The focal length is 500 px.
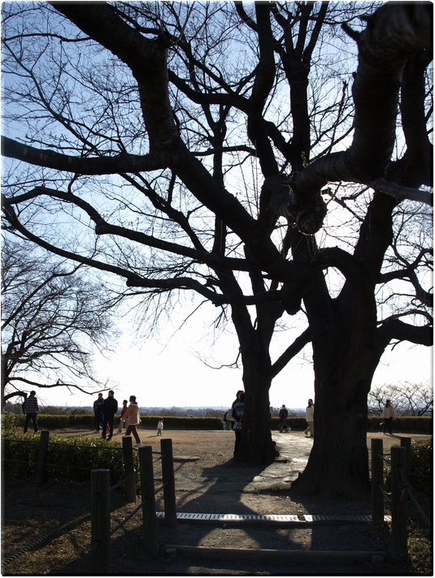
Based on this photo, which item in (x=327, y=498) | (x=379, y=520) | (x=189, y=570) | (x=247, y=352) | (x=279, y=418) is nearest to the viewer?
(x=189, y=570)

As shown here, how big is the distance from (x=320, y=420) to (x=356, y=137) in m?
6.18

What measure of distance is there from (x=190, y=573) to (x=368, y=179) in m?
4.20

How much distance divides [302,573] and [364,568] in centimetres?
65

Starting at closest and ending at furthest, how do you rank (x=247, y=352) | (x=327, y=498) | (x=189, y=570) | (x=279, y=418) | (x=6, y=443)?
(x=189, y=570)
(x=327, y=498)
(x=6, y=443)
(x=247, y=352)
(x=279, y=418)

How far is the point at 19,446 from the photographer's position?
986cm

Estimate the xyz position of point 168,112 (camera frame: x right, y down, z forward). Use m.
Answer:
(-0.45, -1.64, 4.62)

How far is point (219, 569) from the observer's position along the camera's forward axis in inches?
204

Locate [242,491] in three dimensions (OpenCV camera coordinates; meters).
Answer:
(0.44, 3.56, 8.73)

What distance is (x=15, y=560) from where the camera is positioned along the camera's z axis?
17.1ft

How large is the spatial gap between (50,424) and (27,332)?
8927 millimetres

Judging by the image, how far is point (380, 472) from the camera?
6.37 meters

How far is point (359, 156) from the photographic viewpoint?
332cm

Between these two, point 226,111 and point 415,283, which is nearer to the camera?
point 415,283

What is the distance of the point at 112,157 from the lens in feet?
13.3

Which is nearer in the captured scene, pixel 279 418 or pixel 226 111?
pixel 226 111

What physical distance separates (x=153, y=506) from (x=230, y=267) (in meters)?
3.32

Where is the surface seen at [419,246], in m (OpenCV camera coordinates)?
(4.18, -0.88, 10.28)

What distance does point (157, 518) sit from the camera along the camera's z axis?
669 cm

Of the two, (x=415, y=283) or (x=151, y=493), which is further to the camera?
(x=415, y=283)

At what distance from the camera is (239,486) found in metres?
9.21

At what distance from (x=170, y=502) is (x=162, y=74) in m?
5.11

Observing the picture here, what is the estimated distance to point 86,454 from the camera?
879 cm
